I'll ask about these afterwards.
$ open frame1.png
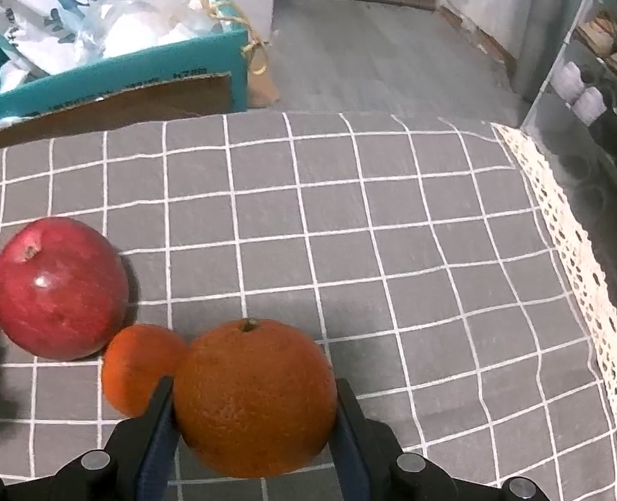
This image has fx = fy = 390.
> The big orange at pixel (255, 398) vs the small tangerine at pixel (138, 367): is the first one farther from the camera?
no
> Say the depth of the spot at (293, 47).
That's 105 centimeters.
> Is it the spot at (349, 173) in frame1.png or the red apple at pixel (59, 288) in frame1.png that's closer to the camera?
That would be the red apple at pixel (59, 288) in frame1.png.
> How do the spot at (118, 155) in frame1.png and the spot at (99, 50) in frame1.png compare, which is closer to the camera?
It's the spot at (118, 155) in frame1.png.
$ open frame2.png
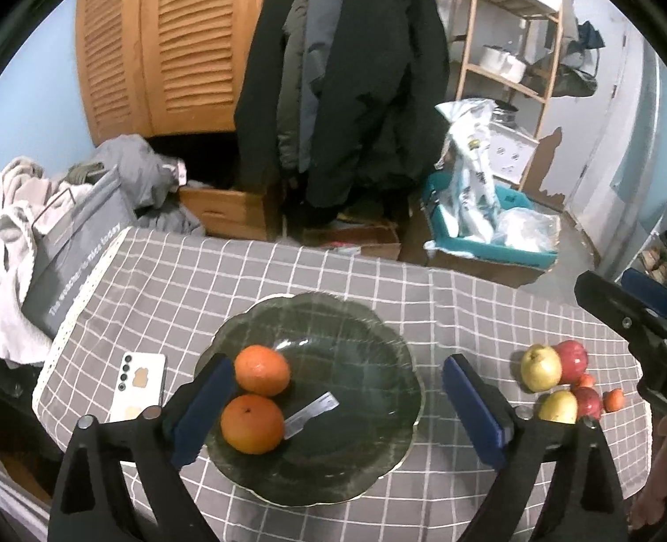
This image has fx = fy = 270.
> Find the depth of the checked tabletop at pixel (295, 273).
It's roughly 39 centimeters from the lens.
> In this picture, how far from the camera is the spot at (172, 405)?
That's 7 centimeters.
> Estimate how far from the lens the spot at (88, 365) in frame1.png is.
Maybe 18 centimeters.
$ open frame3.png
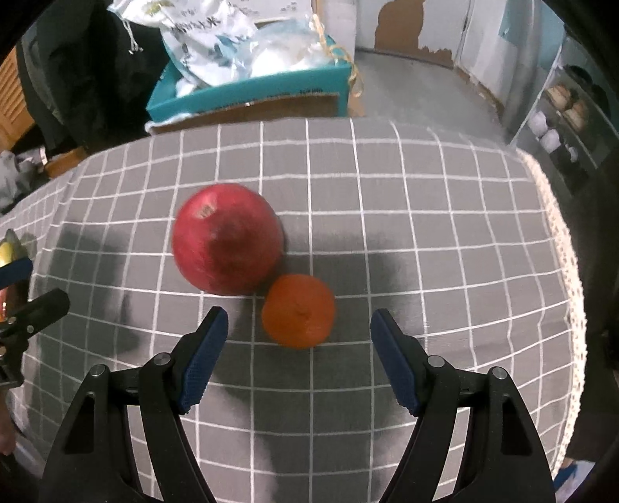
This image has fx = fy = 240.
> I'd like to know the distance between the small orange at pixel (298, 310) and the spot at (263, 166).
About 13 centimeters.
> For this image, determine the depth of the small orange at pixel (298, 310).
Depth: 12 centimeters.
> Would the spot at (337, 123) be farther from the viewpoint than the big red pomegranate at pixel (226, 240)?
yes
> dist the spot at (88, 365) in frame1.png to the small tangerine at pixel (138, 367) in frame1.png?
Around 6 centimeters.
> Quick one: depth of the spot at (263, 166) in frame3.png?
The depth is 19 centimeters.
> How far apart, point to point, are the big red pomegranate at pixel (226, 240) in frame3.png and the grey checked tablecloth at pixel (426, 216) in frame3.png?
About 15 centimeters, straight-line.
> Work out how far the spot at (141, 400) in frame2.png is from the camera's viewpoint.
The spot at (141, 400) in frame2.png sits about 24 centimeters away.
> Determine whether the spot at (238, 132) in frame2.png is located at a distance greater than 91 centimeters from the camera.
no
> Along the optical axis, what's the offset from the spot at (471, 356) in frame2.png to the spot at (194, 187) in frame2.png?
by 48 centimeters
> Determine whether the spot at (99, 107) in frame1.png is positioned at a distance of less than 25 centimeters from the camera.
no
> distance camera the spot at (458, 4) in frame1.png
134 centimeters or so.
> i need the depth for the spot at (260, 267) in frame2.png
Roughly 39 centimeters.
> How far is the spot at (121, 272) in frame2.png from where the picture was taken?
Somewhere near 36 centimeters.
